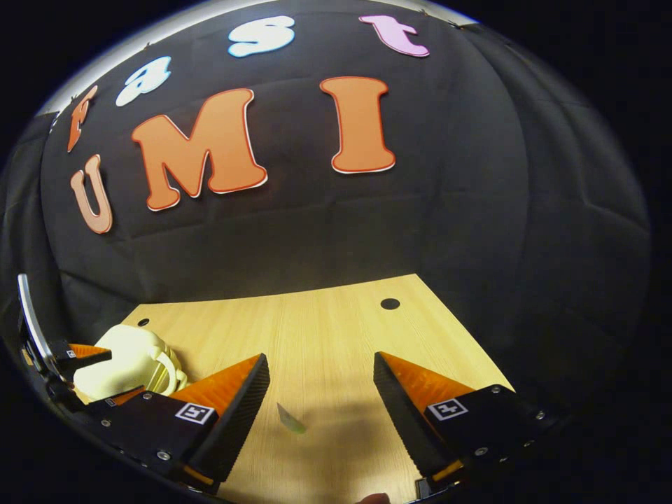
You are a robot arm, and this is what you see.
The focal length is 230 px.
Give a pixel on the desk, and its distance along the optical axis in centimetres. (320, 328), 52.3 centimeters
Let me know the depth of pixel (177, 220). Answer in centimetres. 50.3
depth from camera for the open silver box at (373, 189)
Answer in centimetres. No open silver box visible
